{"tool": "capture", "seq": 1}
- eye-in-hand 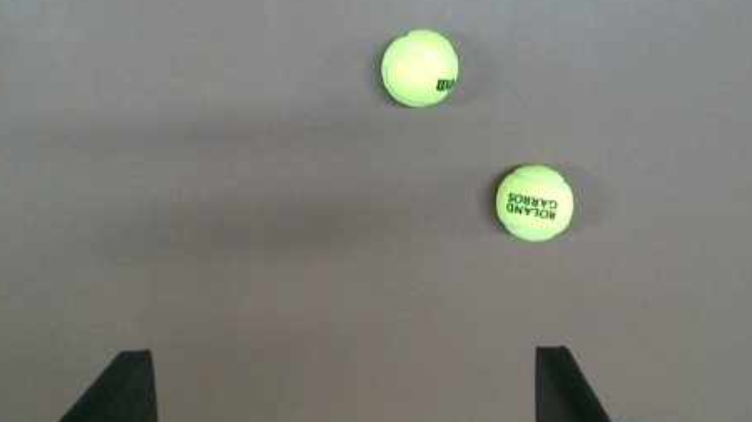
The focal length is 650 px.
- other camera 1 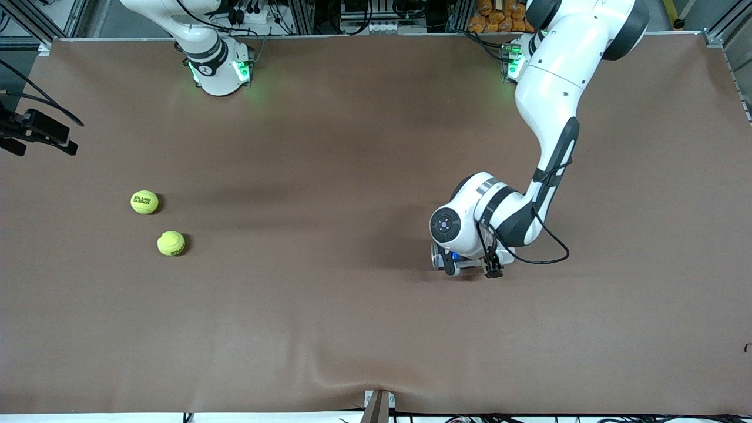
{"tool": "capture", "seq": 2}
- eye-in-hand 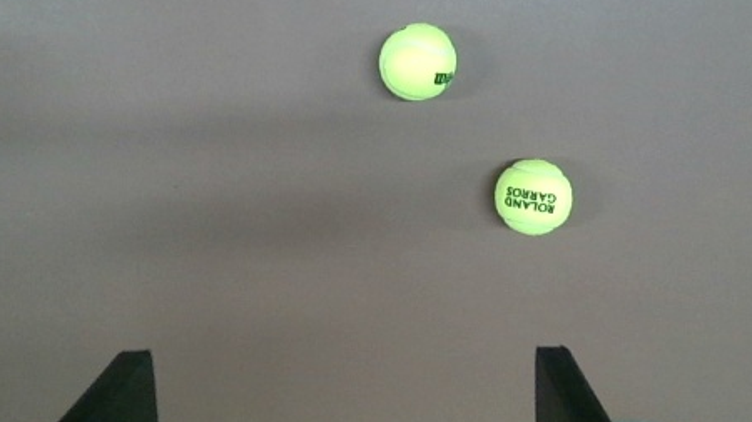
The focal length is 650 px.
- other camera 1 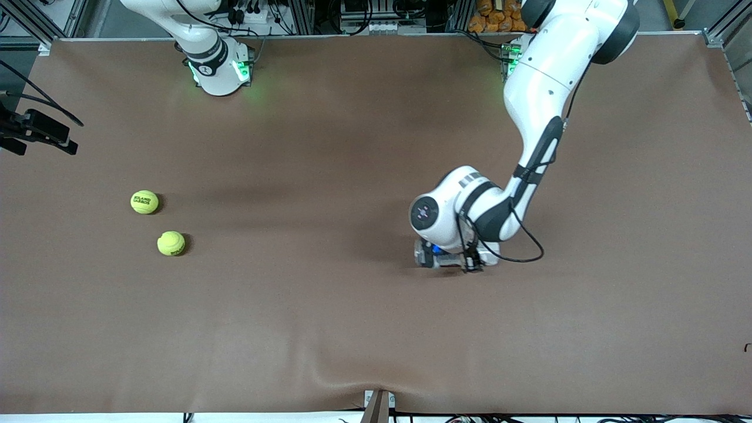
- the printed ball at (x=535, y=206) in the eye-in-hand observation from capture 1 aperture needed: 2.7 in
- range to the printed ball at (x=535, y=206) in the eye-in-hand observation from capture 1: 22.2 in
